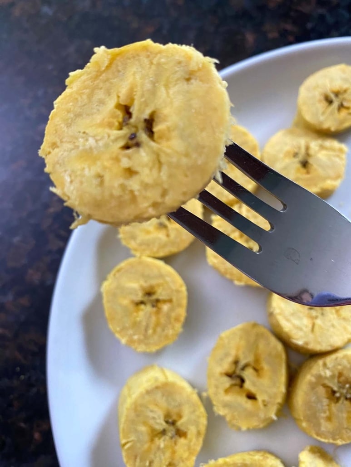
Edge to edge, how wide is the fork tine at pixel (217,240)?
0.005 meters
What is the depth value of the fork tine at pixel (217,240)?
0.154 meters
